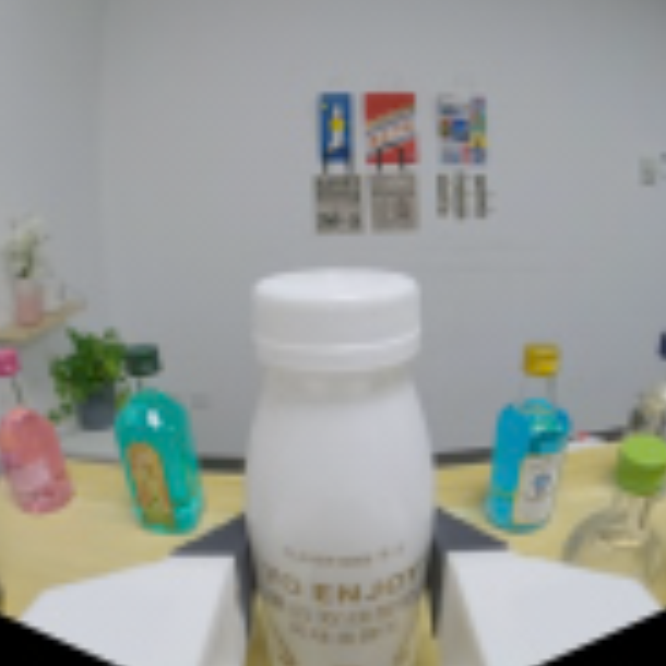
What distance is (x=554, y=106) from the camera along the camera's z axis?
1.724m

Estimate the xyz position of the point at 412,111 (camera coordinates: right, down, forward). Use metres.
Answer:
(0.320, -0.875, 1.739)

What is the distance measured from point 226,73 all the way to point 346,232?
82.5 centimetres

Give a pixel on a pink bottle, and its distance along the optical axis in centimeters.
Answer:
[24,433], 22.3 centimeters

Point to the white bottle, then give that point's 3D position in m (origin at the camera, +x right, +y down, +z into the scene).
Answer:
[335, 488], at (0.001, 0.035, 0.102)

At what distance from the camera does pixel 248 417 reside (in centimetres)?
210.5

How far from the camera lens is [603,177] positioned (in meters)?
1.807

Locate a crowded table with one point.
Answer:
(210,494)

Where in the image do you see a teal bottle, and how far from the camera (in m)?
(155, 439), 0.215 m

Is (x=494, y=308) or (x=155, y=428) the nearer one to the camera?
(x=155, y=428)

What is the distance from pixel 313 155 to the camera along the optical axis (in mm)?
1790

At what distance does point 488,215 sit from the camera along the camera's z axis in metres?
1.854

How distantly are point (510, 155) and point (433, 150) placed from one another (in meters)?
0.334

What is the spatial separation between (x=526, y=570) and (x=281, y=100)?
1.923m

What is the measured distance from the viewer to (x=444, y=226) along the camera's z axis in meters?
1.866

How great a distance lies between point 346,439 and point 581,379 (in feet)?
7.589

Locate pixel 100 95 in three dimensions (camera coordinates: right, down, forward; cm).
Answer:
(-101.0, -100.3, 169.8)

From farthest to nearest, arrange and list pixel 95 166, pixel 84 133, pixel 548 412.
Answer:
pixel 95 166, pixel 84 133, pixel 548 412

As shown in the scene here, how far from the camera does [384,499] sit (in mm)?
104

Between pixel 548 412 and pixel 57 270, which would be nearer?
pixel 548 412

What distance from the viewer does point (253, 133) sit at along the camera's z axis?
1763 mm

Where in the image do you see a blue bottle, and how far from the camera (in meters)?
(526, 444), 0.211 meters
